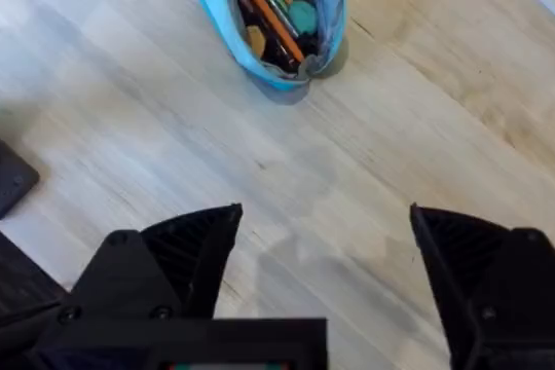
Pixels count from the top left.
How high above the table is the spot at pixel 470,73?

Its height is 0.0 in.

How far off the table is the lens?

The camera is at 17.1 in.

